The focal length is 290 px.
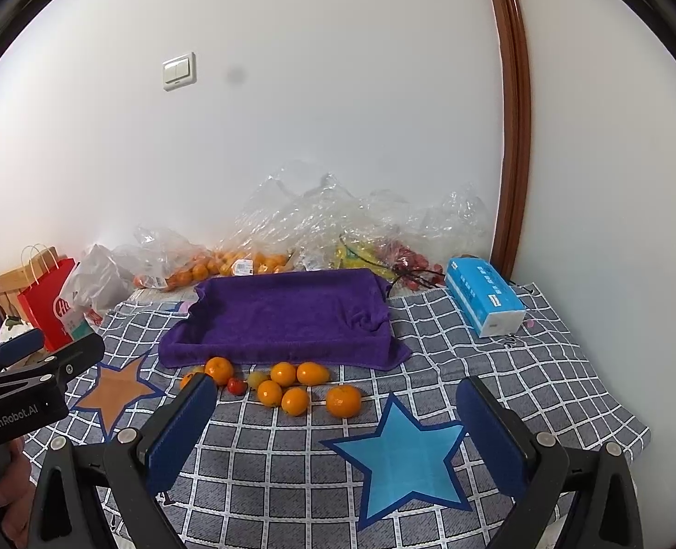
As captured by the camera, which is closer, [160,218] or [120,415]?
[120,415]

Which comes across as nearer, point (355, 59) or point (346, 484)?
point (346, 484)

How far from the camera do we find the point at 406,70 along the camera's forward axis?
0.506 m

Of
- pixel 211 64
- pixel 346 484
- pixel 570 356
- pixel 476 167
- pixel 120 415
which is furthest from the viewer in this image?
pixel 476 167

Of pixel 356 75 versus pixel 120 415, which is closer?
pixel 120 415

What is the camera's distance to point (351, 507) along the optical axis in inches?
8.23

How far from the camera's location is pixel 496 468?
64mm

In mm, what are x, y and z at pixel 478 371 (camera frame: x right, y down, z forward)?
(191, 128, 335)

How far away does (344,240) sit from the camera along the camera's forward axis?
59.5 centimetres

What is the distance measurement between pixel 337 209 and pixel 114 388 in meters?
0.539

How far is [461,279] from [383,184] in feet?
0.971

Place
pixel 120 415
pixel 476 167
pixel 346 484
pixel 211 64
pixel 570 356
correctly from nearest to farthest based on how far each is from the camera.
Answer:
1. pixel 346 484
2. pixel 120 415
3. pixel 570 356
4. pixel 211 64
5. pixel 476 167

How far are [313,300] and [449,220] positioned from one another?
39.2 centimetres

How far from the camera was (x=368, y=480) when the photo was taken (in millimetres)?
233

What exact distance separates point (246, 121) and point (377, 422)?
0.631 m

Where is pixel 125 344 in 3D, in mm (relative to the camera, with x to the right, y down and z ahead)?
(-405, 125, 418)

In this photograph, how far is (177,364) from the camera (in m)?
0.377

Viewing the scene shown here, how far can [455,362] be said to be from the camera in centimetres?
34.8

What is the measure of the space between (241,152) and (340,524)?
27.03 inches

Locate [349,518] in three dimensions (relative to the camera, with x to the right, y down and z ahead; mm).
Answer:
(11, 233, 199)

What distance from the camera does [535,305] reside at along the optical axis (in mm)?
487

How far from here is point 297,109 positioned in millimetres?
547

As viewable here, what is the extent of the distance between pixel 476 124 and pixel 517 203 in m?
0.222
